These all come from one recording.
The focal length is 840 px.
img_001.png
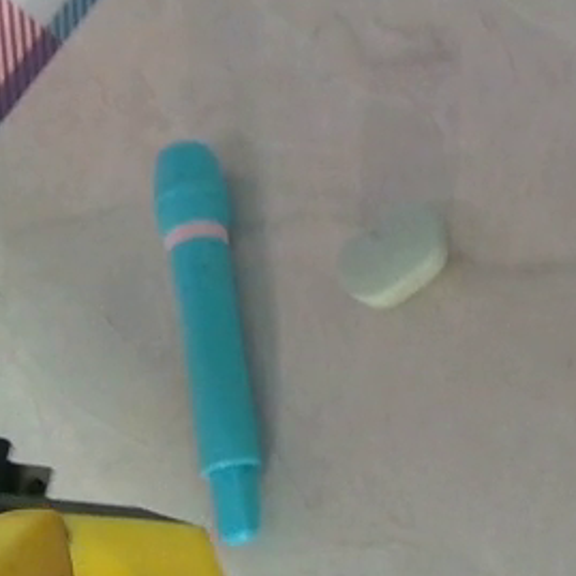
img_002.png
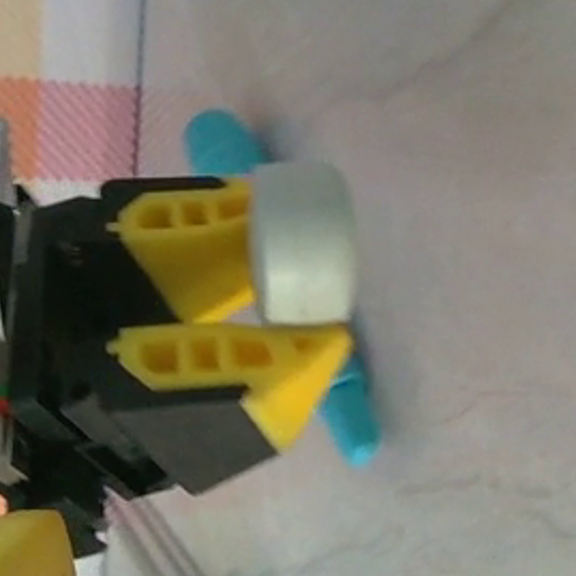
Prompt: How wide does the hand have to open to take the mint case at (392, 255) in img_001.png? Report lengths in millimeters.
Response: ~40 mm

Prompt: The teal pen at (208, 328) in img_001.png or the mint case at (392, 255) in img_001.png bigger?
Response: the teal pen

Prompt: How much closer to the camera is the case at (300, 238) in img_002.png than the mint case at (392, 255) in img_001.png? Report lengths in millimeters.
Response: 210 mm

